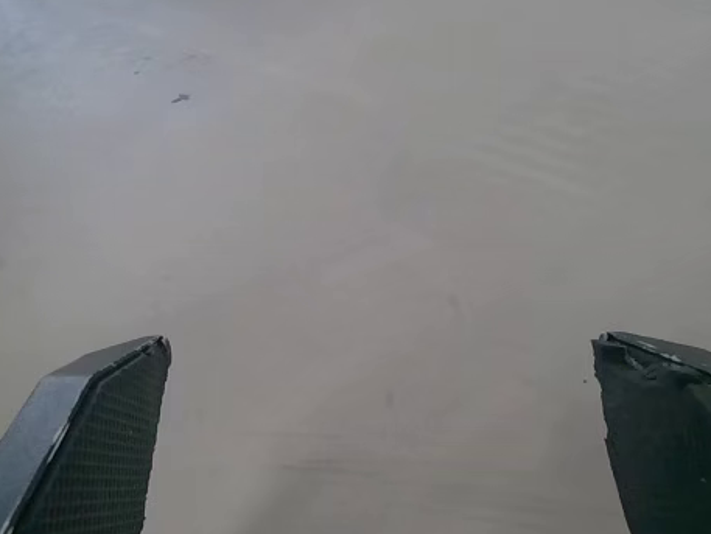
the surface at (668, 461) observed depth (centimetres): 7.7
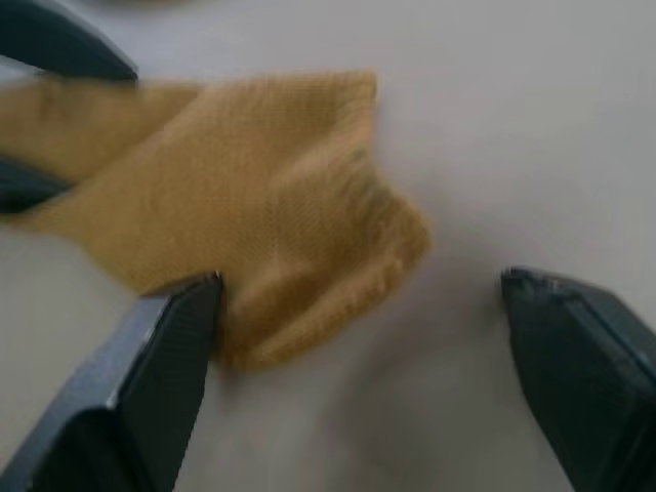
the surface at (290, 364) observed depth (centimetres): 9.7
